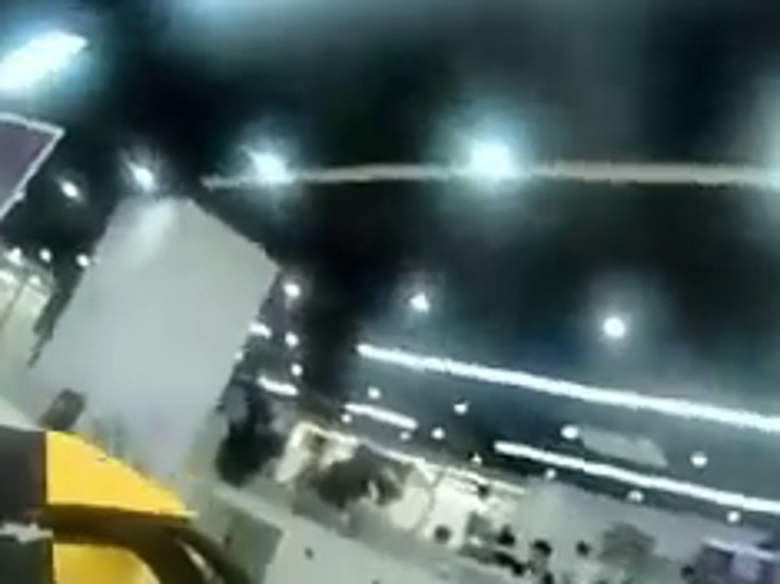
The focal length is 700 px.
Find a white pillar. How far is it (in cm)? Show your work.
Location: (157, 316)
Edge pixels: (78, 288), (229, 372)
Span in the image = √((229 - 78)² + (372 - 288)²) = 173 px
True span ≈ 120.1 cm
Depth = focal length × true span / span in the image = 700 × 120.1 / 173 = 486.0 cm
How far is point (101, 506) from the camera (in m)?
0.18
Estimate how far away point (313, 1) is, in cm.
307.6
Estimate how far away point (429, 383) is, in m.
5.26
